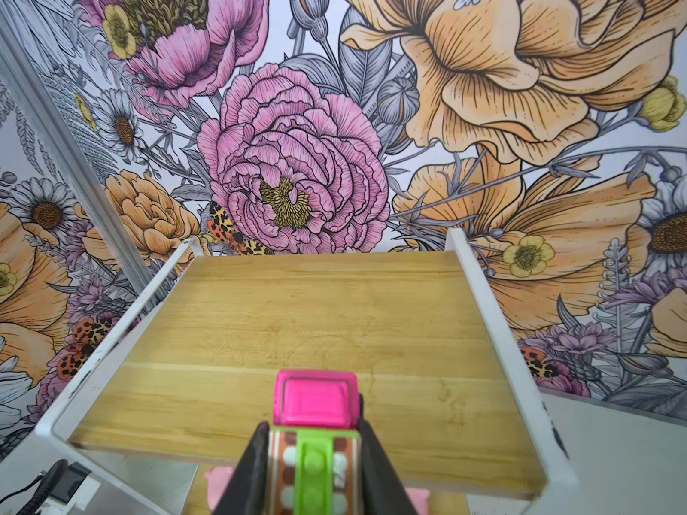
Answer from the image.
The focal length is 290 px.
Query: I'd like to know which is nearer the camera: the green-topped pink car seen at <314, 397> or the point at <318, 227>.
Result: green-topped pink car seen at <314, 397>
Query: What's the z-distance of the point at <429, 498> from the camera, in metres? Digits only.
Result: 0.287
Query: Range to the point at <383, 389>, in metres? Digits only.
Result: 0.194
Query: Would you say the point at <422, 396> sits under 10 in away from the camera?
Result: Yes.
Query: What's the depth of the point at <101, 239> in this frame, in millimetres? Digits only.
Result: 649
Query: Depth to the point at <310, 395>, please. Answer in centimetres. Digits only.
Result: 8.3
